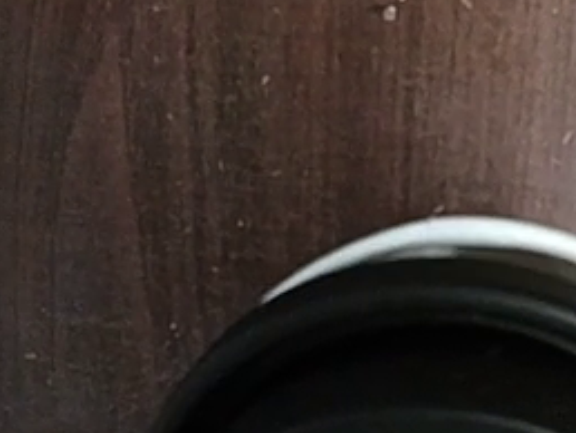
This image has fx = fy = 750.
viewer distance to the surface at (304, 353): 8.9 centimeters
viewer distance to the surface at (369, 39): 20.3 centimeters
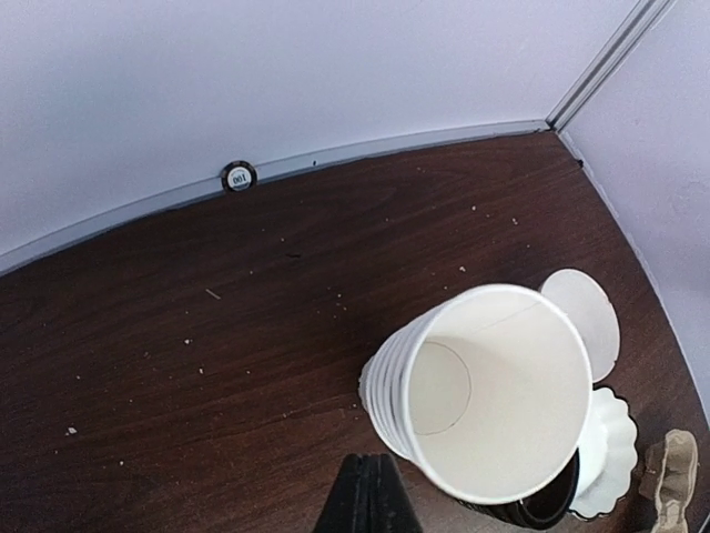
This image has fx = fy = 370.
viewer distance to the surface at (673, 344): 43.6 centimeters
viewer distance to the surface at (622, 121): 47.6 centimeters
